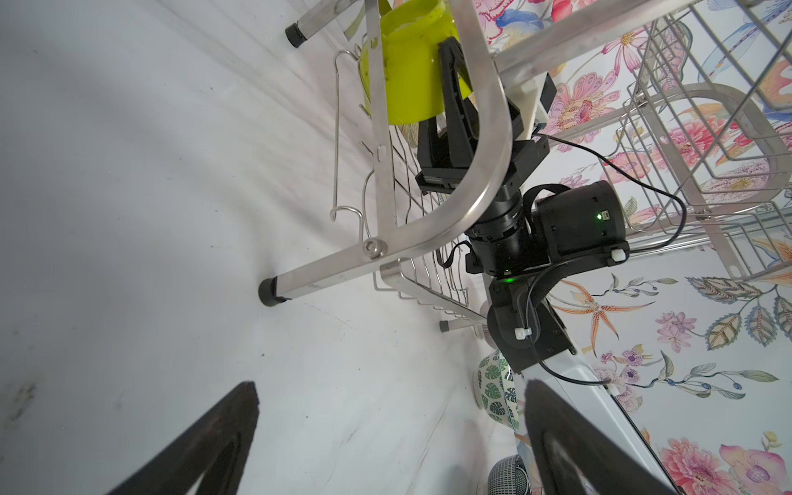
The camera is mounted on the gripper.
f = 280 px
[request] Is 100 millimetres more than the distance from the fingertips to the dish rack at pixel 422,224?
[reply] Yes
